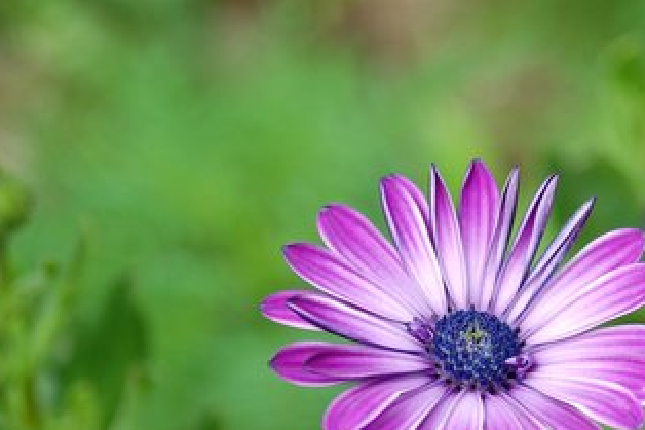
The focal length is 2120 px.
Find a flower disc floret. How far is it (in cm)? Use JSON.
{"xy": [473, 350], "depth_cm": 30.2}
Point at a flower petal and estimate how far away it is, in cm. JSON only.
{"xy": [342, 363], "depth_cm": 28.5}
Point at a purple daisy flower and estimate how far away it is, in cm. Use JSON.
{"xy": [479, 338], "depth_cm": 30.3}
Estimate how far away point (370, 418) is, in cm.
28.2
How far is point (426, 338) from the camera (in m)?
0.31
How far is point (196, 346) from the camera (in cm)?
52.1
